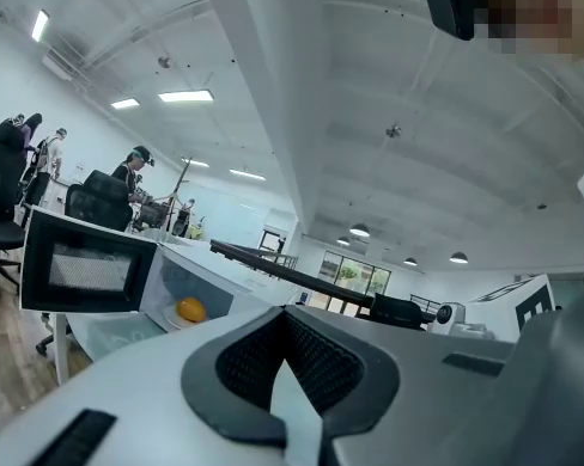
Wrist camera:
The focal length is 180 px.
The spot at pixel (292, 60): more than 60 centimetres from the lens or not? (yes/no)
Yes.
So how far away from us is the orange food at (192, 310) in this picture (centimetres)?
48 centimetres.
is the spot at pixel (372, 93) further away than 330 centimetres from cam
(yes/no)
No.
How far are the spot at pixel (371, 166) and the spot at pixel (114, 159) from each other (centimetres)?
609 centimetres.
